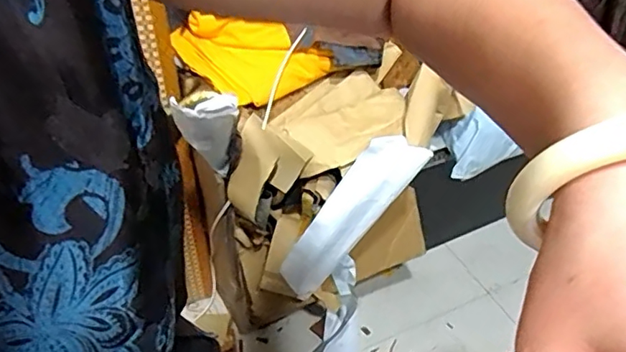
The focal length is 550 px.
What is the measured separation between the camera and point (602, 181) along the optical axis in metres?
0.16

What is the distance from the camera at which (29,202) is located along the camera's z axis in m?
0.20

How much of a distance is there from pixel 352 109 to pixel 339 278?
345mm

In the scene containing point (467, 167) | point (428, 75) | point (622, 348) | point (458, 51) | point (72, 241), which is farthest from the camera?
point (467, 167)

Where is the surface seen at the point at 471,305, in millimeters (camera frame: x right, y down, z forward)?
(382, 311, 1288)

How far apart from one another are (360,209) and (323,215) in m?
0.06

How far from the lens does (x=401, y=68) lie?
1044 mm

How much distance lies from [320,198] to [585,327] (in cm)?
79.6

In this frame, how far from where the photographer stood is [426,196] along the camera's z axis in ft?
4.43

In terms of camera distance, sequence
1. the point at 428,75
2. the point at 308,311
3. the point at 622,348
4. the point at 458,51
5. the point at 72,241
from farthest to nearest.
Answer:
the point at 308,311 > the point at 428,75 > the point at 458,51 > the point at 72,241 > the point at 622,348

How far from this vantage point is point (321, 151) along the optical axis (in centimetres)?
92.5

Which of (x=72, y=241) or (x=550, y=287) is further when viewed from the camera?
(x=72, y=241)

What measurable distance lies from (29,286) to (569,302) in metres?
0.18

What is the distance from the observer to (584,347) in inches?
5.98

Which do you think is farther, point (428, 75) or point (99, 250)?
point (428, 75)

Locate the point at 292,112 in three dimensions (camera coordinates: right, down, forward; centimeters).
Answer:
(-3.5, -11.3, 100.9)

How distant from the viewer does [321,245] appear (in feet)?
3.03

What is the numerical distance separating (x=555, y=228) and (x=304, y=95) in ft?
2.93

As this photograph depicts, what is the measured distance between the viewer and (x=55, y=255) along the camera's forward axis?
0.21 m

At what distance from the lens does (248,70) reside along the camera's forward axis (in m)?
0.97

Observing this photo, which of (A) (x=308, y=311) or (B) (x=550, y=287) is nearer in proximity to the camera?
(B) (x=550, y=287)

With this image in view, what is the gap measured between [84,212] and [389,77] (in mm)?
907

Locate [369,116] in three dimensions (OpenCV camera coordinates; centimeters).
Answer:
(9.9, -10.3, 95.8)
